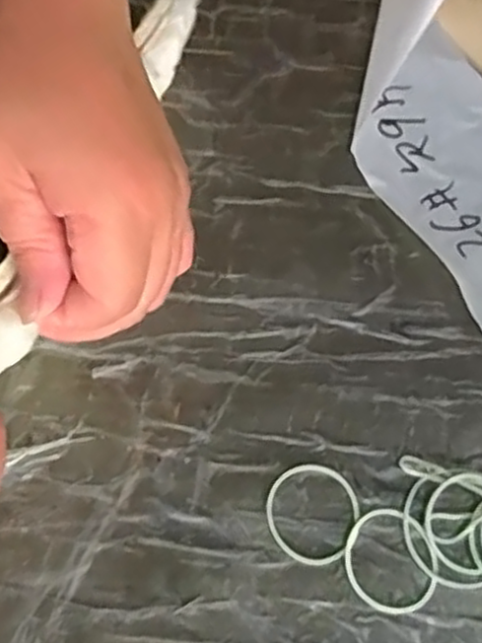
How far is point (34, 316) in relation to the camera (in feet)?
0.830

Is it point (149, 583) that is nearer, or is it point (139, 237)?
point (139, 237)

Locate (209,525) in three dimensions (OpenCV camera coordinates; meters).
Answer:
(-0.014, 0.089, 0.322)

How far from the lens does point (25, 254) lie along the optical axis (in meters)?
0.249

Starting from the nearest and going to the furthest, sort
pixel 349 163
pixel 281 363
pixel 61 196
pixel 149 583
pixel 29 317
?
pixel 61 196 → pixel 29 317 → pixel 149 583 → pixel 281 363 → pixel 349 163

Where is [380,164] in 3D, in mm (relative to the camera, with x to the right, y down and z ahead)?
(73, -82, 382)

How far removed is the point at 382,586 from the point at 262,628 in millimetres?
54

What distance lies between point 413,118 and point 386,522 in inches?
8.26

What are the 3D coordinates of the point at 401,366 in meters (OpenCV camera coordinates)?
(0.076, 0.021, 0.348)

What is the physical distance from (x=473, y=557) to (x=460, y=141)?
0.208 meters

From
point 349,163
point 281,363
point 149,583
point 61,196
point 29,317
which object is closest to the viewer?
point 61,196

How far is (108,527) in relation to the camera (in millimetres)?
320

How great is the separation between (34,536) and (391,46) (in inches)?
11.66

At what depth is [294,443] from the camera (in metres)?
0.335

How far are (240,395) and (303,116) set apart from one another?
155 mm

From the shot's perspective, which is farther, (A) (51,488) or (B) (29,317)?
(A) (51,488)

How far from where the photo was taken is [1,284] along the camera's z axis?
0.849 ft

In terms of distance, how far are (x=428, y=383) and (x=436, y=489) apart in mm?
49

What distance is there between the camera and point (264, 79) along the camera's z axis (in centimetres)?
39.8

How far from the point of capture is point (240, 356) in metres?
0.347

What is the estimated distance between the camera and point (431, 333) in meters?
0.354

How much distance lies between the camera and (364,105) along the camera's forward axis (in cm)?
38.9

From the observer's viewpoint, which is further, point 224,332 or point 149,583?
point 224,332
